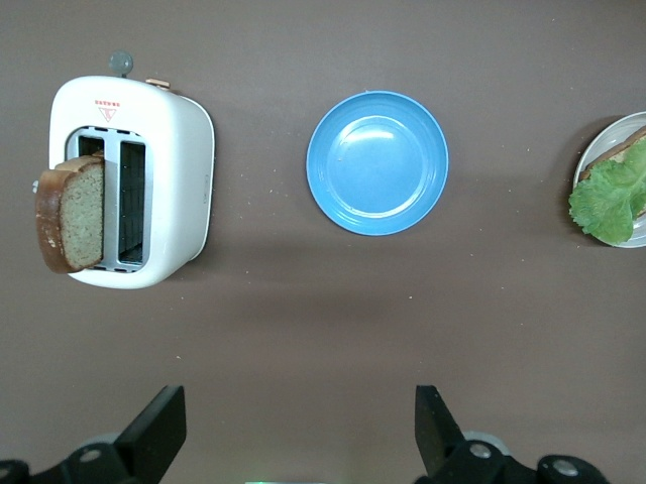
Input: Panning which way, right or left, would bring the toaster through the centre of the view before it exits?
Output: left
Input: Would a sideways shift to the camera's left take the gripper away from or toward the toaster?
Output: toward
